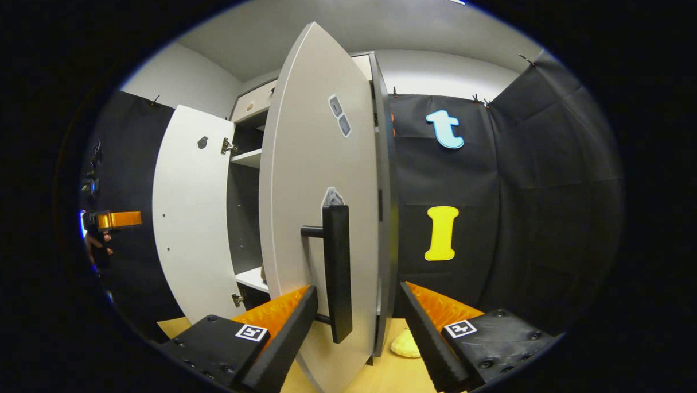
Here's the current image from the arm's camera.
- If I'm looking through this camera, how far away is the point at [420, 282]?
- Somewhere near 79.8cm.
- Given 40cm, is the point at [409, 208] nearer the camera than that? Write 1 for yes and 0 for no.
- 0
- Is the point at [431, 172] less than 40cm away from where the picture was taken? Write 1 for yes and 0 for no.
- 0
- Given the point at [375, 133] and the point at [491, 269], return the one closer to the camera.
- The point at [375, 133] sits closer.
- what depth is the point at [249, 278] at
- It's about 48.8cm away.
- The point at [221, 250]: more than 82cm from the lens or not? Write 1 for yes and 0 for no.
- 0
